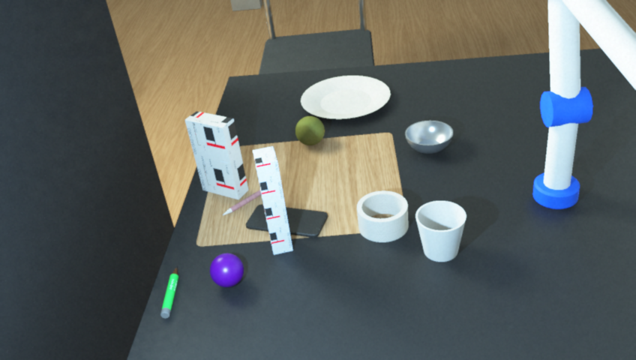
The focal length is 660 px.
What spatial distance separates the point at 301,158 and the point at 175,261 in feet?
1.276

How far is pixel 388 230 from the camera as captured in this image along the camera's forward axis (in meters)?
1.204

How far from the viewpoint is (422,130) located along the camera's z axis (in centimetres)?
148.3

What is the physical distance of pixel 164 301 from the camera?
1136 millimetres

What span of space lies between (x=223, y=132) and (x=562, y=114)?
2.033 ft

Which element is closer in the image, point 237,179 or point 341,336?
point 341,336

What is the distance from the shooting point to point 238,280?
3.764ft

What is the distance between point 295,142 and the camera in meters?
1.539

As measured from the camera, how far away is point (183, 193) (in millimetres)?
2727

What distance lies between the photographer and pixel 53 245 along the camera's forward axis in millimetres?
1424

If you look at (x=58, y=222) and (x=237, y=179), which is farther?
(x=58, y=222)

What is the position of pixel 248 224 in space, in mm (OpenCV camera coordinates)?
(-135, 87, 1293)

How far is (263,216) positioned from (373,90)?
1.782 feet

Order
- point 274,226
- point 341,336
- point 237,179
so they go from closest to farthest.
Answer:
point 341,336 < point 274,226 < point 237,179

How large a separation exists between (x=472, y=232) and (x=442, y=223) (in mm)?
68

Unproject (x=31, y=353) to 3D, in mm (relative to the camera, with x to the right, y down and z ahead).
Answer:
(-567, 344, 1316)

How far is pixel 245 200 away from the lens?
1.357 metres

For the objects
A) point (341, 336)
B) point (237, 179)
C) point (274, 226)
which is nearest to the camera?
point (341, 336)

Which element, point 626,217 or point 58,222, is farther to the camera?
point 58,222

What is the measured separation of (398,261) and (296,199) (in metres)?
0.283

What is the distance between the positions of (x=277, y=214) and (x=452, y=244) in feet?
1.014

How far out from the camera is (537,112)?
5.031 ft

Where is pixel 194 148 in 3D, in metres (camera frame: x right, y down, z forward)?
(-0.252, -0.065, 1.356)
